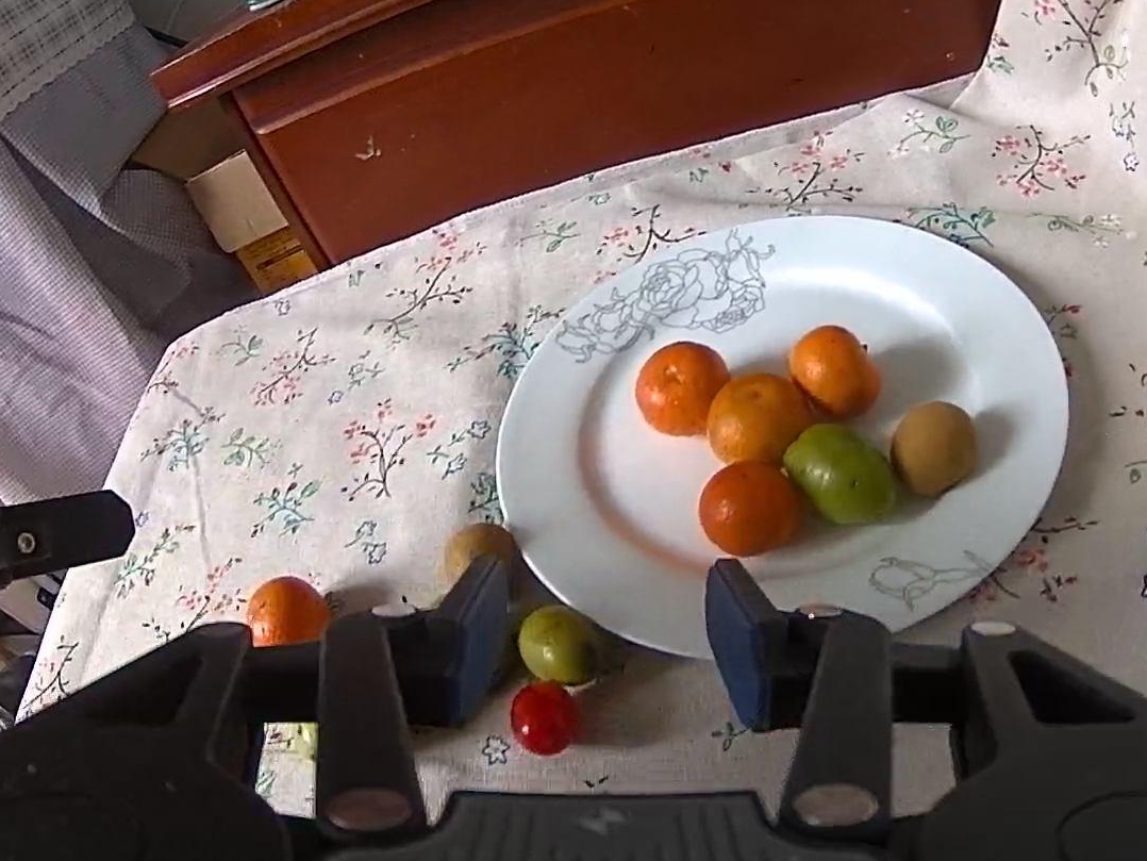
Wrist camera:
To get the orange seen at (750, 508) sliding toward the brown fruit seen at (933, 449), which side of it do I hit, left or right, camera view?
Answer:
left
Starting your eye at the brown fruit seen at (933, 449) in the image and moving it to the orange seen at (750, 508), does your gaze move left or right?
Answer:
left
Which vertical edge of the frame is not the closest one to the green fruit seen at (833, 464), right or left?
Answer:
left
